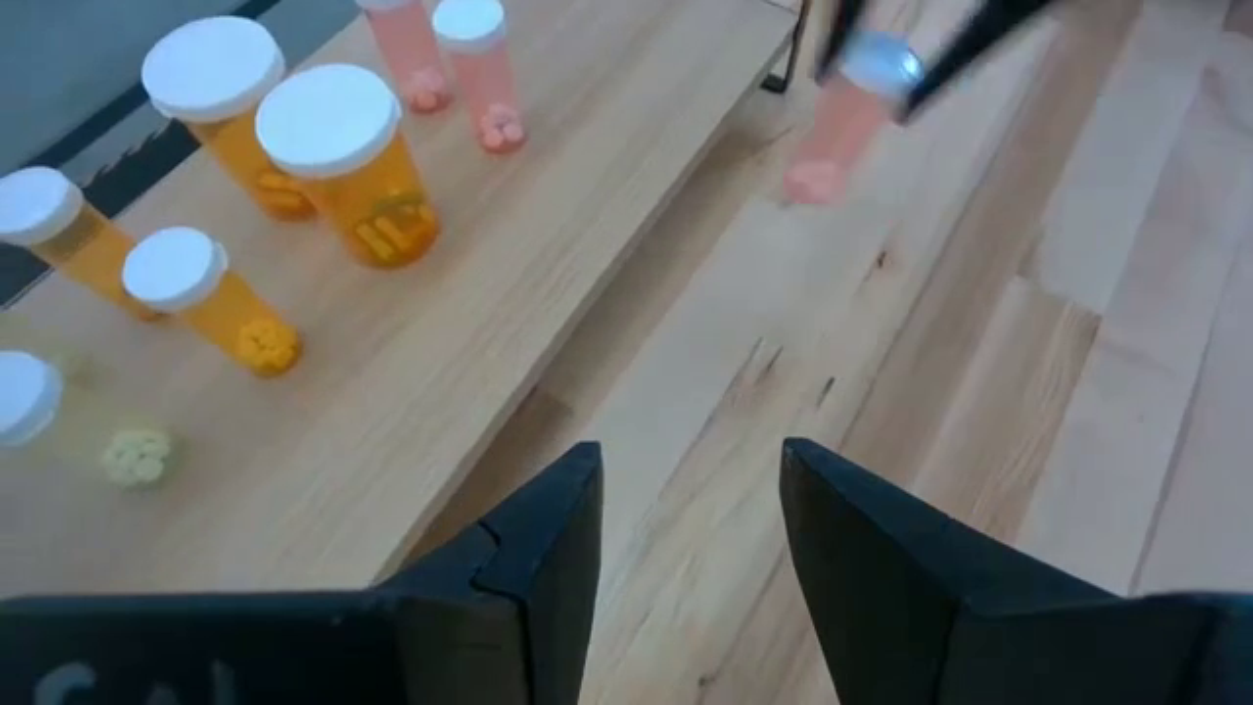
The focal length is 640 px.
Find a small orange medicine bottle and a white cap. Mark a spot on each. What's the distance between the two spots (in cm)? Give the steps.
Small orange medicine bottle: at (876, 75), depth ≈ 20.1 cm
White cap: at (210, 71), depth ≈ 21.6 cm
Offset in the image plane ≈ 22.3 cm
Depth offset = 21.6 - 20.1 = 1.5 cm
Distance = √(offset in the image plane² + depth offset²) = √(22.3² + 1.5²) = 22.4 cm
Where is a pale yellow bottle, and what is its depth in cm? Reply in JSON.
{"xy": [128, 447], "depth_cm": 22.3}
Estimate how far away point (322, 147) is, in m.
0.201
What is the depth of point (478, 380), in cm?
24.0
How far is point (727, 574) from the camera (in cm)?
25.3
